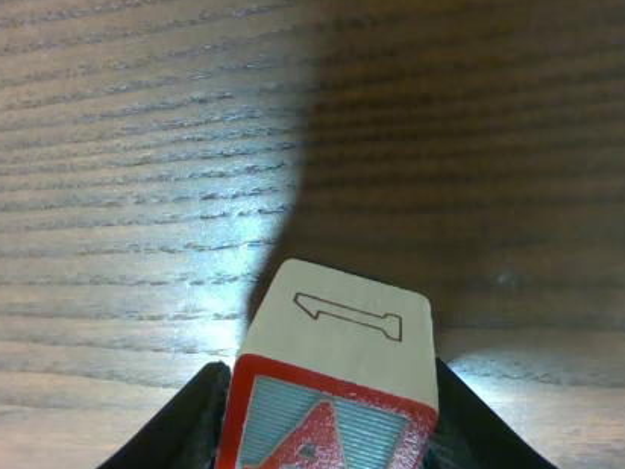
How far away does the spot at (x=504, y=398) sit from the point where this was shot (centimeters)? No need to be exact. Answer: 10 cm
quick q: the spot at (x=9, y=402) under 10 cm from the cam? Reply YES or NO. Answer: NO
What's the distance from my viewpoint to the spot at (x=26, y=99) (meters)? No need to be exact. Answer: 0.10 m
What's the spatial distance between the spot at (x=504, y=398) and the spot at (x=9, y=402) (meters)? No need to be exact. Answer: 0.12 m
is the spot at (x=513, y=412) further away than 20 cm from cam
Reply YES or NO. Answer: NO
